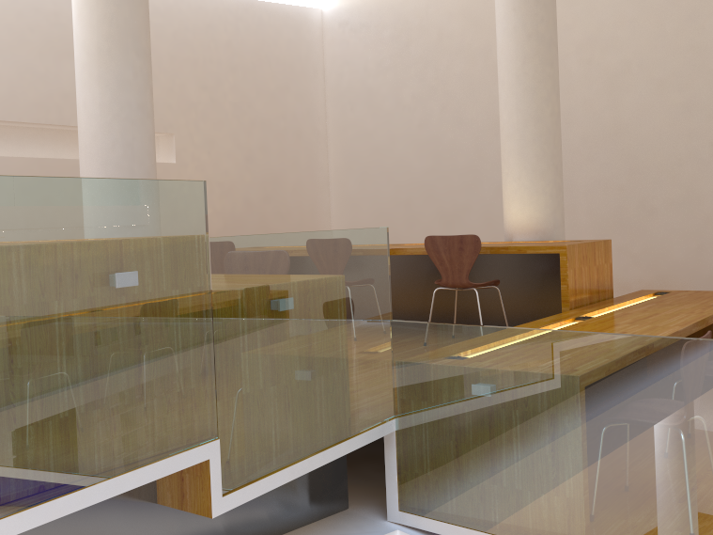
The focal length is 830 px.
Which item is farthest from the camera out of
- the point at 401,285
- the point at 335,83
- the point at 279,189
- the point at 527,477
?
the point at 335,83

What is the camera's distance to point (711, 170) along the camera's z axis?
685 cm

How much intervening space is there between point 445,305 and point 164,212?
4.19 m

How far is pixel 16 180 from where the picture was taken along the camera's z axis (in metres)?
1.87

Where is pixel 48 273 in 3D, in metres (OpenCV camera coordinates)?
(-0.73, 0.01, 1.95)

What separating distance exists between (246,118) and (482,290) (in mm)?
3189

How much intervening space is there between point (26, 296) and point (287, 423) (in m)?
1.12

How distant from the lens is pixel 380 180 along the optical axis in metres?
8.70

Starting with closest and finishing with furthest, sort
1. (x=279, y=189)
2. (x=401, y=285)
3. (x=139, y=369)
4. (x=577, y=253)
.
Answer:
1. (x=139, y=369)
2. (x=577, y=253)
3. (x=401, y=285)
4. (x=279, y=189)

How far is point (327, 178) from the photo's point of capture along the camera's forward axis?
29.7 ft

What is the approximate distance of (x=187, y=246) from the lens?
7.76 ft

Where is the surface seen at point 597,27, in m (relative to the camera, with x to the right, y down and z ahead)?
(2.10, -2.08, 7.28)

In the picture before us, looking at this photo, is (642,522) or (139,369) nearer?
(139,369)

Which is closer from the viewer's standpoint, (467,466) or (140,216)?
(140,216)

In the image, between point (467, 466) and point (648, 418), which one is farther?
point (467, 466)

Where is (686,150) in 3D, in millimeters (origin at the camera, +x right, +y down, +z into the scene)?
(2700, -958, 6949)

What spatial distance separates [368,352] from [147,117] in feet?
7.13

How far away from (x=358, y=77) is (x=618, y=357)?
21.2 ft

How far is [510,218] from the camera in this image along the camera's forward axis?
19.7ft

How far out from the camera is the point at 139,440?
221 cm

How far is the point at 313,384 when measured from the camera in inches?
114

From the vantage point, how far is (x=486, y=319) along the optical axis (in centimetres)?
610

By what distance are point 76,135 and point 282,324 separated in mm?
4602
